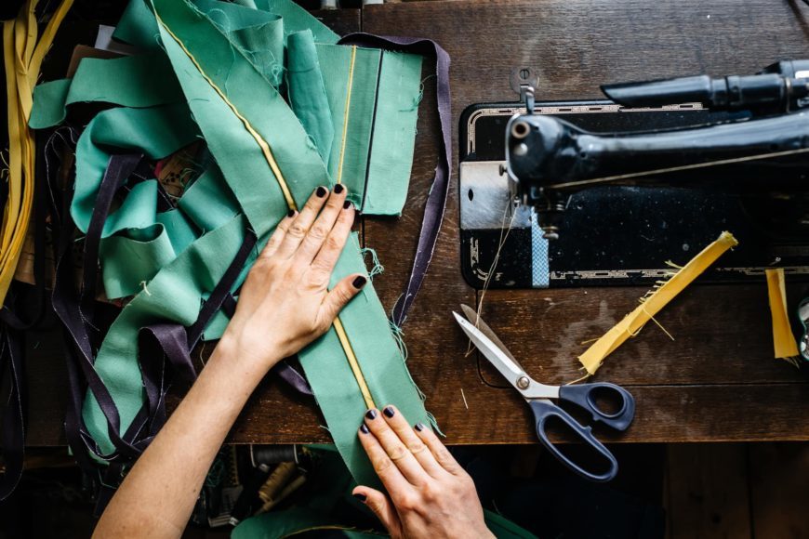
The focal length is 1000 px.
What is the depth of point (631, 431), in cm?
93.5
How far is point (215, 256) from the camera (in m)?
0.93
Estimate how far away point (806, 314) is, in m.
0.92
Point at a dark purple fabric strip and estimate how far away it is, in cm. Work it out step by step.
Position in the image: (443, 158)
Opposite edges: (404, 322), (417, 38)
Apparent size = √((417 − 404)² + (322 − 38)²) = 284 px
Real size ≈ 27.2 cm
Distance = focal length × real size ÷ apparent size = 1000 × 27.2 ÷ 284 = 95.8 cm
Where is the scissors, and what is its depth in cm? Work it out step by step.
Position in the image: (554, 392)
Opposite edges: (454, 314), (617, 463)
Apparent size = √((617 − 454)² + (463 − 314)²) = 221 px
Real size ≈ 20.5 cm
Distance = focal length × real size ÷ apparent size = 1000 × 20.5 ÷ 221 = 92.8 cm
